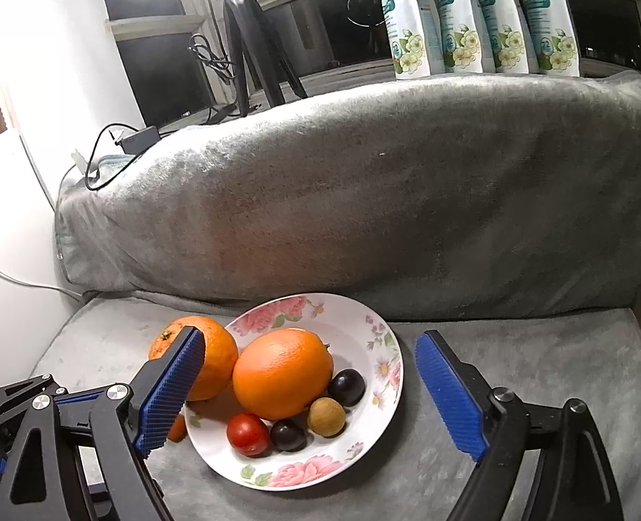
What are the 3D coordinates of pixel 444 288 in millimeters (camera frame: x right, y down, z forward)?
(102, 23, 229)

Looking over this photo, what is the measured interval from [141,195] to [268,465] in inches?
10.51

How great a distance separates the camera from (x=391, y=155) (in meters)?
0.176

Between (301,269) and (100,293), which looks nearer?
(301,269)

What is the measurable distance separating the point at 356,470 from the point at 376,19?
1.494 meters

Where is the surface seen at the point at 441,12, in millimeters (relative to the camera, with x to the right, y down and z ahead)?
(146, -285, 233)

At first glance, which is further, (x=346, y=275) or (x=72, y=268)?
(x=72, y=268)

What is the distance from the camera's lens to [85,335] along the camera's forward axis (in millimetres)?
367

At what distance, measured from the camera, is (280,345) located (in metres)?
0.196

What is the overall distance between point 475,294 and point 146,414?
0.772 ft

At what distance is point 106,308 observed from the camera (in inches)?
16.26

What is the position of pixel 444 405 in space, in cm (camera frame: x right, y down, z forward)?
(4.3, 5.0, 8.6)

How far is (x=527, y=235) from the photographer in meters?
0.176

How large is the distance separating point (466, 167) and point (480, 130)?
0.026 metres

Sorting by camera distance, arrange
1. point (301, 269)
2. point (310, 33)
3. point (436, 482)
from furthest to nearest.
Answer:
point (310, 33) > point (301, 269) > point (436, 482)

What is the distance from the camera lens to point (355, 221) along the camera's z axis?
211 mm

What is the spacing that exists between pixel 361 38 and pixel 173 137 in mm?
1215

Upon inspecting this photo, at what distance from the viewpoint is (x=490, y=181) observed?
0.165 meters

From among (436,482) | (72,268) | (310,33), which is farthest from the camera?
(310,33)

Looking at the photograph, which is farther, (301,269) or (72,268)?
(72,268)

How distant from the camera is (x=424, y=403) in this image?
0.193m

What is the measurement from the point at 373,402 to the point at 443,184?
153mm

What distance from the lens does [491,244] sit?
191 millimetres
